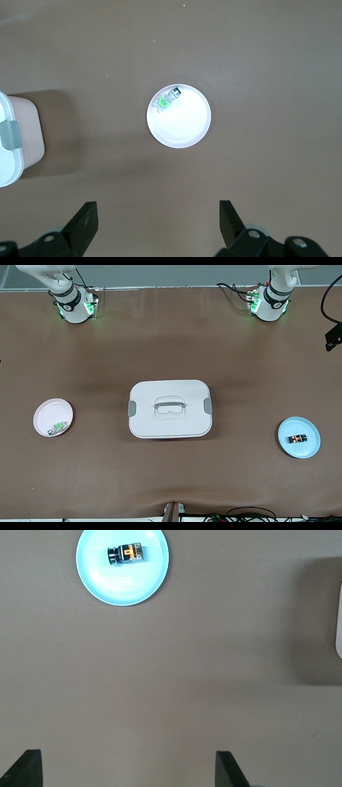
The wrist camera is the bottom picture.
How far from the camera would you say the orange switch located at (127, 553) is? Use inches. About 21.9in.
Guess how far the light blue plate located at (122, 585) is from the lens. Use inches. About 23.4in from the camera.
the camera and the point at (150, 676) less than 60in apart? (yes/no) Yes.
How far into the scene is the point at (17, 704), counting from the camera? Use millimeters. Looks like 645mm.
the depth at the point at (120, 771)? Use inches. Somewhere near 26.5in.
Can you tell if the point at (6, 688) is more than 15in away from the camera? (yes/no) Yes.
